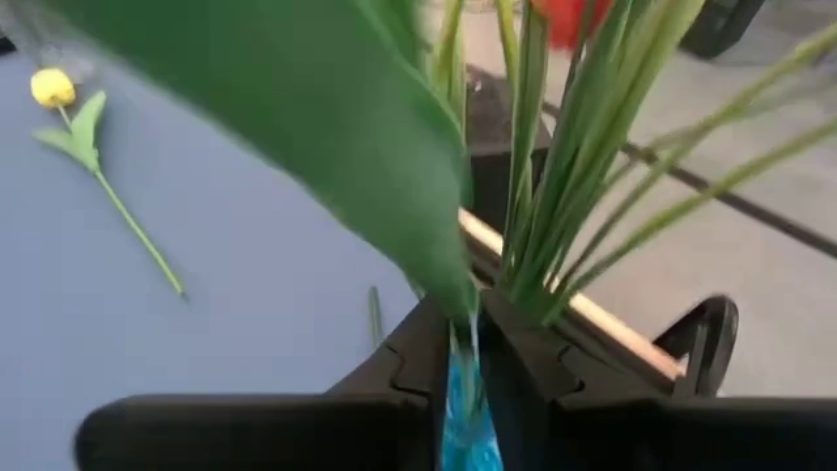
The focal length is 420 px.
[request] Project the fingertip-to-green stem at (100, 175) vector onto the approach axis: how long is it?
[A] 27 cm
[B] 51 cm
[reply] A
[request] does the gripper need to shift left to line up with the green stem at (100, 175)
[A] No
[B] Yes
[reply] B
